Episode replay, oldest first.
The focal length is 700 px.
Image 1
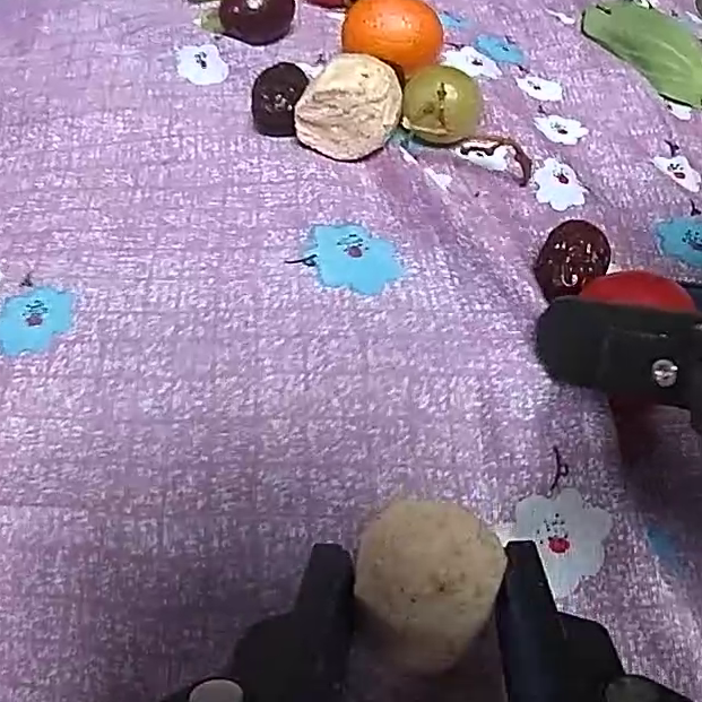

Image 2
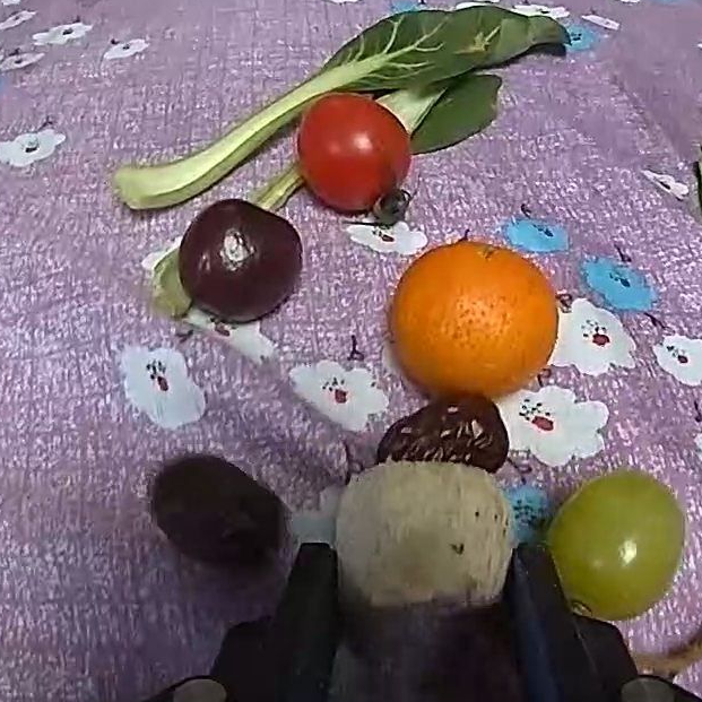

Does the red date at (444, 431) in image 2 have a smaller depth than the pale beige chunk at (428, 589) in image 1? Nope.
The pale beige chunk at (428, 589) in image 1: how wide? 0.9 inches.
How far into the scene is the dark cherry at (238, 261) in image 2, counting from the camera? 6.0 inches.
